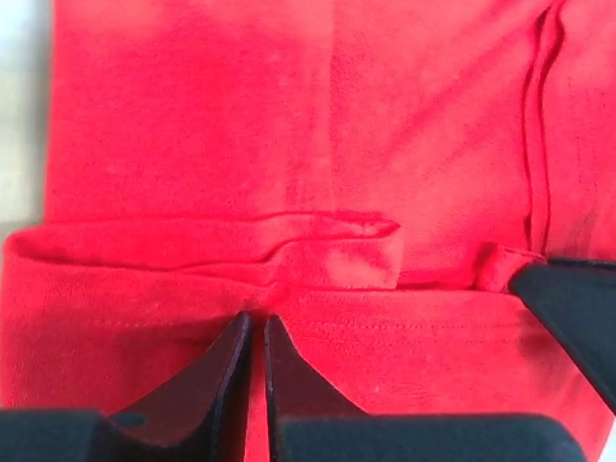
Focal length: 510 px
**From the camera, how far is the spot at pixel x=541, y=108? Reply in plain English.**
It's about 19.9 centimetres away.

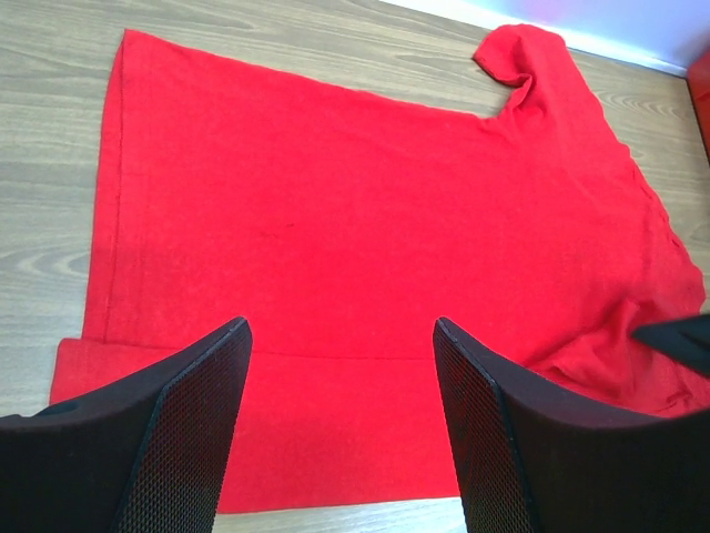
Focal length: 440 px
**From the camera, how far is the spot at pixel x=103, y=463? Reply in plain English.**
It's about 6.5 centimetres away.

